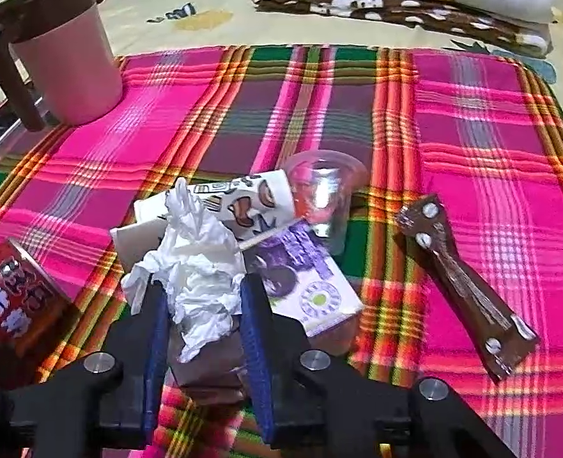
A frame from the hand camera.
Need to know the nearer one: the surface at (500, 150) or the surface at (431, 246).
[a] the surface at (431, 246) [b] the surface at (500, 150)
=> a
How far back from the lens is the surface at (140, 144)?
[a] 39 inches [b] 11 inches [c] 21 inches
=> b
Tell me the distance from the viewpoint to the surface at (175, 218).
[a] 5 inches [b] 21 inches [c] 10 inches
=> a
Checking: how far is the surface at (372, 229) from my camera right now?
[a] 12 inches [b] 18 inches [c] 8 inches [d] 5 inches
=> c
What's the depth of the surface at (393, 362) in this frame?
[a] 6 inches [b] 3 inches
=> a
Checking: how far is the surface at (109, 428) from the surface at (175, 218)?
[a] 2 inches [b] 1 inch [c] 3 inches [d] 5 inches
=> c
